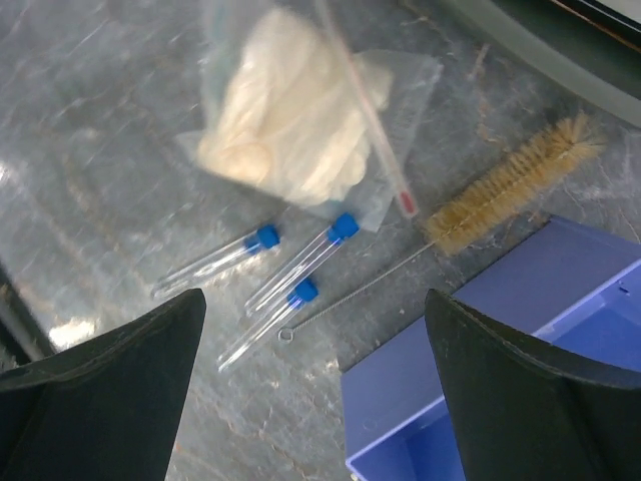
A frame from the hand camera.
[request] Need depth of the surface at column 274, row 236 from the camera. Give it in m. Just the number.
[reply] 0.220
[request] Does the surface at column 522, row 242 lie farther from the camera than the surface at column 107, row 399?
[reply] yes
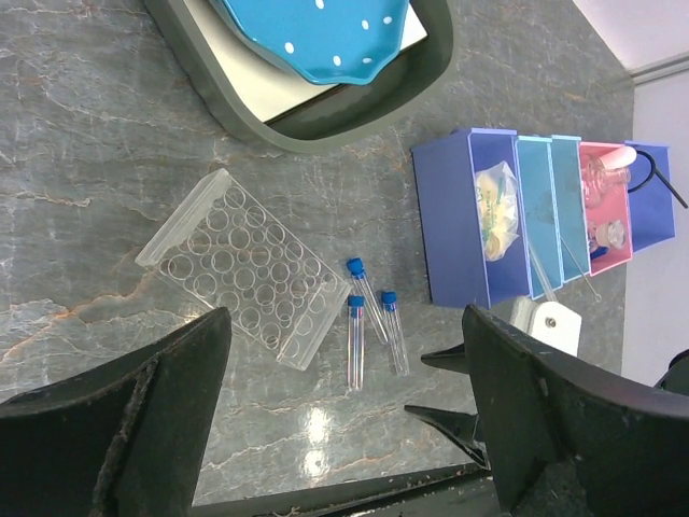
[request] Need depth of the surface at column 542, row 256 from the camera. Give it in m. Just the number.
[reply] 0.486
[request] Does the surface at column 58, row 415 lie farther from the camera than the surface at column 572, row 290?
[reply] no
